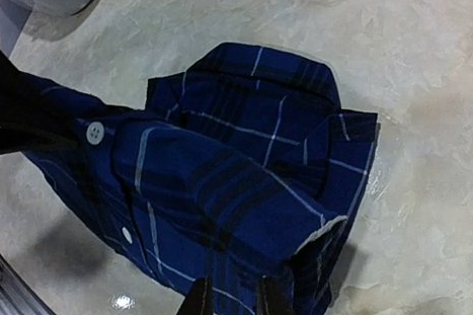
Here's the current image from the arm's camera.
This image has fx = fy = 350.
1. Should the robot move its gripper left or right to get away from the small white button located at [96, 128]?
Right
2. In the picture, would the plaid shirt located at [231, 183] be moved right or left to get to the small white button located at [96, 128]?
Left
3. To put the plaid shirt located at [231, 183] at the small white button located at [96, 128], which way in the frame must it move? Answer with up or down.
Up
4. Is it true that advancing the gripper 21 cm would make its fingertips undershoot the small white button located at [96, 128]? (yes/no)
No
